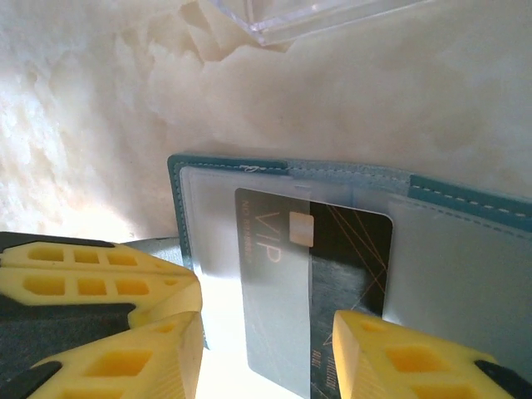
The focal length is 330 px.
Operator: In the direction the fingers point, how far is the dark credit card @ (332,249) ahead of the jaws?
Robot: 0.9 in
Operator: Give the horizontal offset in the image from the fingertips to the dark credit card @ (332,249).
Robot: Right 0.8 in
